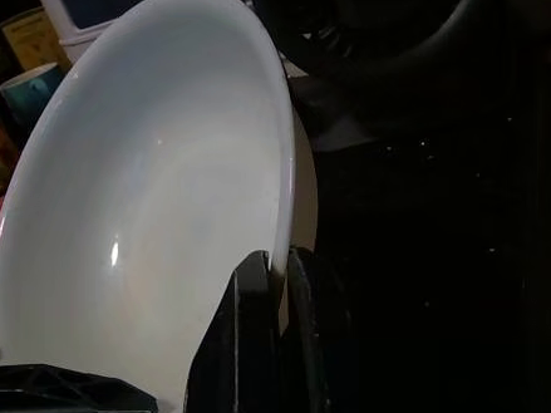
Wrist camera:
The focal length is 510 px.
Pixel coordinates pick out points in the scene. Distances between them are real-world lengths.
How far does the spot at (x=300, y=334) sit from the spot at (x=352, y=73)?
A straight line from the spot at (x=352, y=73) to the spot at (x=300, y=334) would be 0.257 meters long.
What distance is the spot at (x=352, y=73) from the camera at?
The spot at (x=352, y=73) sits 0.312 meters from the camera.
Estimate how far from the lens the spot at (x=300, y=334) is.
The scene depth at the spot at (x=300, y=334) is 0.081 meters.
Report the depth value at the spot at (x=240, y=150).
From the viewpoint of this photo, the spot at (x=240, y=150) is 0.167 meters away.
What is the direct line distance between the spot at (x=256, y=198) and the spot at (x=172, y=247)?
The vector from the spot at (x=256, y=198) to the spot at (x=172, y=247) has a length of 0.044 meters.
